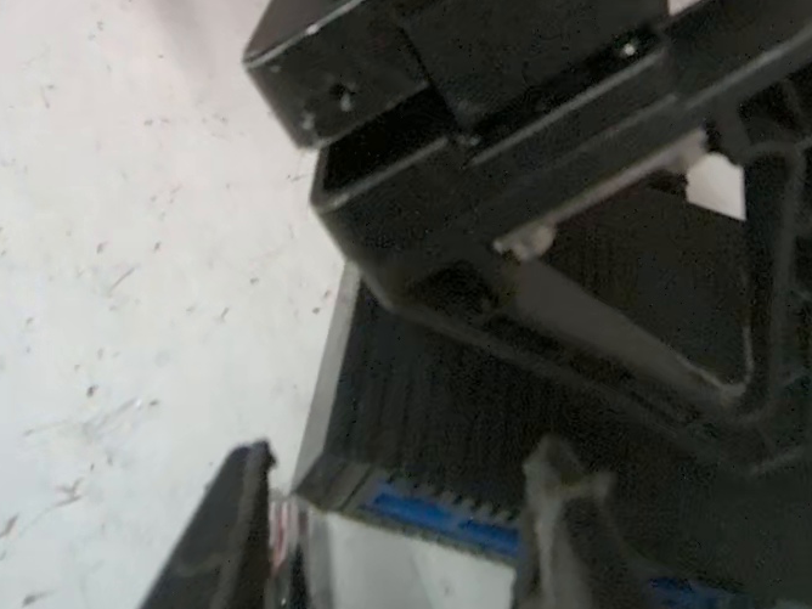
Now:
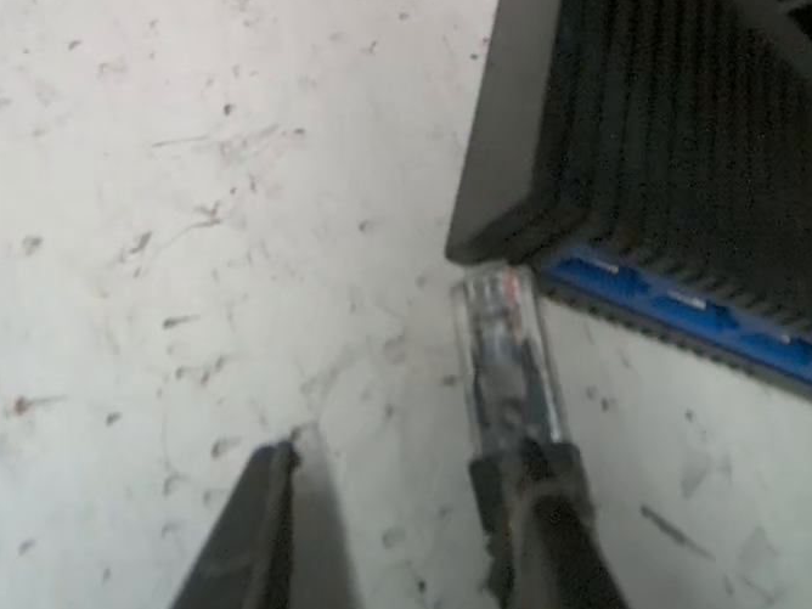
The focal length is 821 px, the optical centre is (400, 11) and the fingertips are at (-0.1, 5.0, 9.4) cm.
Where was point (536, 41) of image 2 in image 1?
[343, 311]
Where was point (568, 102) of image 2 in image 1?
[361, 363]
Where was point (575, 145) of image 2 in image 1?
[365, 401]
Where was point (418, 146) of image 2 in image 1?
[262, 402]
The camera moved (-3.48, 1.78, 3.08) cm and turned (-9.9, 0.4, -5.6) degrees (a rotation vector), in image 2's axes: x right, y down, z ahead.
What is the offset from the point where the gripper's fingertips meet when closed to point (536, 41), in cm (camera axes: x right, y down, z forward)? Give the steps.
Match in image 1: (343, 311)
Lens distortion: small
Corrected for the turn = (343, 311) rotated by (9.9, -0.4, 5.6) degrees = (319, 152)
Parallax in x = 319 - 536 = -217 px
Pixels from centre = 319 - 400 = -81 px
Depth = (focal length * move right - pixels from centre * move ahead) / parallax = (821 * (-3.48) - (-81) * 3.08) / (-217) = (-2857.08 - (-249.48)) / (-217) = -2607.6 / (-217) = 12.0 cm
Right of the camera = (x - centre x) * depth / focal length = (536 - 400) * 12.0 / 821 = 2.0 cm
Down from the camera = (y - centre y) * depth / focal length = (41 - 11) * 12.0 / 821 = 0.4 cm
Offset = (right, down, depth) - fingertips = (2.0, 0.4, 12.0) - (-0.1, 5.0, 9.4) = (2.1, -4.6, 2.6) cm
Between the fingers? no
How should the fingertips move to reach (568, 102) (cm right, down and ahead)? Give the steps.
Match in image 1: (361, 363)
Lens distortion: small
Corrected for the turn = (361, 363) rotated by (9.9, -0.4, 5.6) degrees = (332, 200)
Parallax in x = 332 - 568 = -236 px
Pixels from centre = 332 - 400 = -68 px
Depth = (focal length * move right - pixels from centre * move ahead) / parallax = (821 * (-3.48) - (-68) * 3.08) / (-236) = (-2857.08 - (-209.44)) / (-236) = -2647.64 / (-236) = 11.2 cm
Right of the camera = (x - centre x) * depth / focal length = (568 - 400) * 11.2 / 821 = 2.3 cm
Down from the camera = (y - centre y) * depth / focal length = (102 - 11) * 11.2 / 821 = 1.2 cm
Offset = (right, down, depth) - fingertips = (2.3, 1.2, 11.2) - (-0.1, 5.0, 9.4) = (2.4, -3.8, 1.8) cm
Between the fingers? no
